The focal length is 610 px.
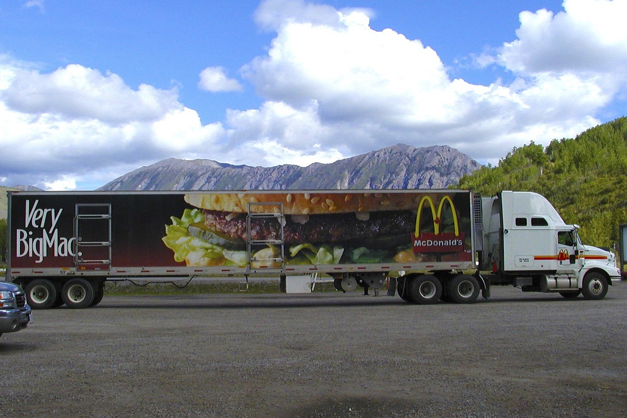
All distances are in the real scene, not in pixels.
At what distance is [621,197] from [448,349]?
71728mm

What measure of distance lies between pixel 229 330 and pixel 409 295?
27.8 feet

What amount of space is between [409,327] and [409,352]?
3.49 metres

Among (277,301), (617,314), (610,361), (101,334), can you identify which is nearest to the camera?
(610,361)

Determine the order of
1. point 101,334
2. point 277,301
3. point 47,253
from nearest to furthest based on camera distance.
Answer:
point 101,334 < point 47,253 < point 277,301

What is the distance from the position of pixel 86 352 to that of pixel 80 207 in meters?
9.61

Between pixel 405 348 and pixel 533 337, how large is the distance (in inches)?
118

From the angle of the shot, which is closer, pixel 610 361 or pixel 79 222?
pixel 610 361

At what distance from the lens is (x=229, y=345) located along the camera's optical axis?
37.9 ft

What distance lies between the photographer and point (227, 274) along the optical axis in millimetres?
19891

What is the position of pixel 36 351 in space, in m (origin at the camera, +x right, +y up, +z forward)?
(-5.08, -2.61, 11.18)

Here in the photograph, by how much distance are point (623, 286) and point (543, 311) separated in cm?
1457

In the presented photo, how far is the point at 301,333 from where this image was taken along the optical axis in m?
13.2

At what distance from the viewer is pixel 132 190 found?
20.1 meters

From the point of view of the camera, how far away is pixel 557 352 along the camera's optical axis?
34.1 feet

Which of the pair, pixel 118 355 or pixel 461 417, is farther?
pixel 118 355

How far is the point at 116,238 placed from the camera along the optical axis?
19531 mm

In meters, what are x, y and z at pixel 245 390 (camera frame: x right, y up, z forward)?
(-0.87, -2.31, 7.77)

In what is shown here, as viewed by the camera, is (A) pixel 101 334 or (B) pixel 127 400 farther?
(A) pixel 101 334

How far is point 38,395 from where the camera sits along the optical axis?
757cm

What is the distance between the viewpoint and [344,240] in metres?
19.8

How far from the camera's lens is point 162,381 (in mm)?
8297

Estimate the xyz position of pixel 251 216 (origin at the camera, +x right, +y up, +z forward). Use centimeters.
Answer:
(-202, -25, 1967)
